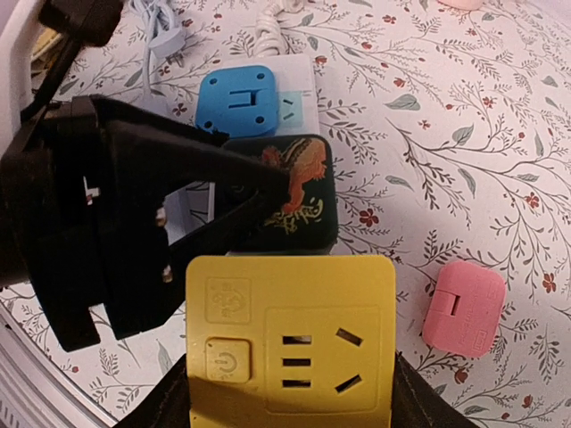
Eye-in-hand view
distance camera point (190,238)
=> 0.105 m
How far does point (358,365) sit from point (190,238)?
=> 0.070 m
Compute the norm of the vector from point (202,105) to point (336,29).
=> 0.179 m
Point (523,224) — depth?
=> 0.208 m
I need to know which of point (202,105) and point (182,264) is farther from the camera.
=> Point (202,105)
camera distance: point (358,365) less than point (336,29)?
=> Yep
